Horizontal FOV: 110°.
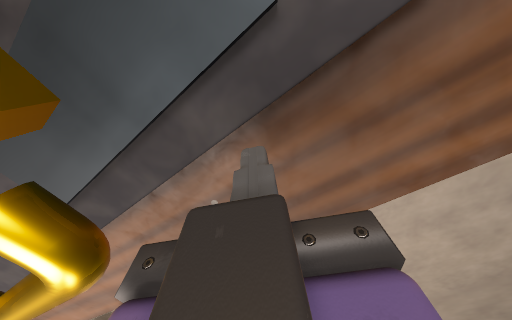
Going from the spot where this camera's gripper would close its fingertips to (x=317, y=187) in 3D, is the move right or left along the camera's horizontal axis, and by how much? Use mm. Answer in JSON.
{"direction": "right", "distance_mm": 69}

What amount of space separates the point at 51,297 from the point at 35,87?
68 mm

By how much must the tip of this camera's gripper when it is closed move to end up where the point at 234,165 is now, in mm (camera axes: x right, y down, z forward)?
(-24, 5, 42)

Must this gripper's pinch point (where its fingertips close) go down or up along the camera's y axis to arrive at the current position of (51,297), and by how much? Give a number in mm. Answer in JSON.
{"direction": "down", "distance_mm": 45}

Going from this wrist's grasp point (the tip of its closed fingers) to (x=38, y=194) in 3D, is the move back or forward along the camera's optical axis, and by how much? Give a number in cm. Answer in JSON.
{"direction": "back", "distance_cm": 10.3}

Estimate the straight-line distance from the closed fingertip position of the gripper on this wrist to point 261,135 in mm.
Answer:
34

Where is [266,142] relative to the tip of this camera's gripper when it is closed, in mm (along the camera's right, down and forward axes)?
(11, -18, 25)

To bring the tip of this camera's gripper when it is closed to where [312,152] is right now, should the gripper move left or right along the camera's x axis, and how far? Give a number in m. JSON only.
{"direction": "right", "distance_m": 0.057}

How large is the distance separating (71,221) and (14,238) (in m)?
0.01

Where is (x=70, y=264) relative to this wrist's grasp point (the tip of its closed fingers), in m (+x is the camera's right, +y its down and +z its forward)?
(-0.057, 0.031, -0.103)

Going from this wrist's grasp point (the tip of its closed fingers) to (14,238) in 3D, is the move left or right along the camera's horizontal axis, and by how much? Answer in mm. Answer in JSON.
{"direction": "left", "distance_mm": 65}

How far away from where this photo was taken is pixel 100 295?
0.39m

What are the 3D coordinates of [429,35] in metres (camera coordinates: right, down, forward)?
(0.125, -0.090, 0.131)

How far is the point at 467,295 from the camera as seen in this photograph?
1653 mm

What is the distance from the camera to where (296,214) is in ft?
0.74

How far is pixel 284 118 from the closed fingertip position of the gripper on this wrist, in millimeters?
49

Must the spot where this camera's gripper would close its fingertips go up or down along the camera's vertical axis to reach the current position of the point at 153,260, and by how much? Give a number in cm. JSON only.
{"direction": "down", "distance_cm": 3.8}

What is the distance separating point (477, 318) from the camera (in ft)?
5.94

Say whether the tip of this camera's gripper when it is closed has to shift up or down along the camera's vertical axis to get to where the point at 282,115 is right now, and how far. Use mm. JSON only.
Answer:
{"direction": "up", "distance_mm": 42}
